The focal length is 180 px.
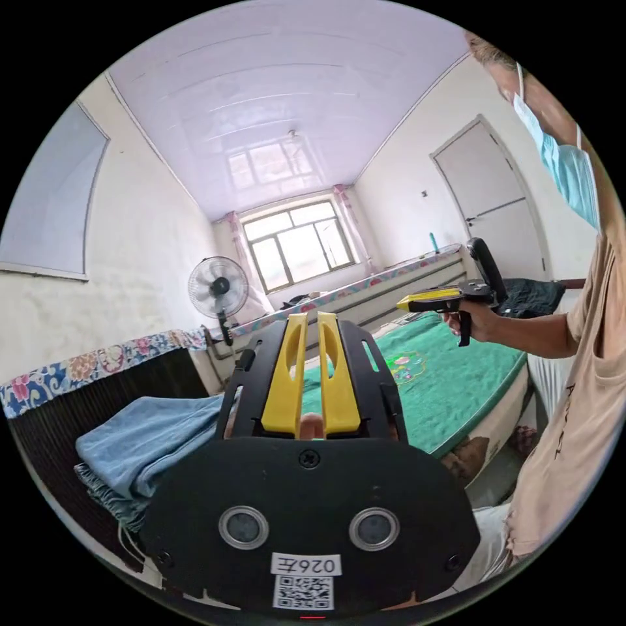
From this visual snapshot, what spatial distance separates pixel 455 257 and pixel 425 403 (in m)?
3.012

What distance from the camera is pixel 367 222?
4328 millimetres

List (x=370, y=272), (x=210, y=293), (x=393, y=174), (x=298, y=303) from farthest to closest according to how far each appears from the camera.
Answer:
(x=370, y=272)
(x=393, y=174)
(x=298, y=303)
(x=210, y=293)

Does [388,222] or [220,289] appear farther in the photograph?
[388,222]

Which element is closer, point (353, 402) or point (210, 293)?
point (353, 402)

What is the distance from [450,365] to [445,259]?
2545mm

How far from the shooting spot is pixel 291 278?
14.038ft

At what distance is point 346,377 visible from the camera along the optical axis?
8.0 centimetres

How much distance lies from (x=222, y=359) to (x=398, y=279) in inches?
92.27

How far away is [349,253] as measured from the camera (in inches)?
177.34

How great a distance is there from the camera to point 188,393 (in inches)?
44.81

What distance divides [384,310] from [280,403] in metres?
2.309

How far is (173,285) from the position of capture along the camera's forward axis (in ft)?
5.807

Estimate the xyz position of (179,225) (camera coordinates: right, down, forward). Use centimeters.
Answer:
(-212.0, -146.2, 217.0)

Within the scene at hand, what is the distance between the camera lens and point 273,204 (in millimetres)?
3944

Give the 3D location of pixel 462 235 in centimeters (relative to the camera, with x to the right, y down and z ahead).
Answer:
(237.8, -136.7, 223.1)

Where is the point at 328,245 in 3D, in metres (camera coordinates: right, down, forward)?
(0.332, -1.853, 4.393)

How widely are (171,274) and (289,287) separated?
2.675 metres

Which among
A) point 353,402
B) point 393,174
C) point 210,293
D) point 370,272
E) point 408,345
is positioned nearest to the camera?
point 353,402

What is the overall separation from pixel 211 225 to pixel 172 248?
229.5 centimetres

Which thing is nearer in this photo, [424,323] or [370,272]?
[424,323]

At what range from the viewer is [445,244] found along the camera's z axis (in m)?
2.620

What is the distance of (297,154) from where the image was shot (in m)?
2.668
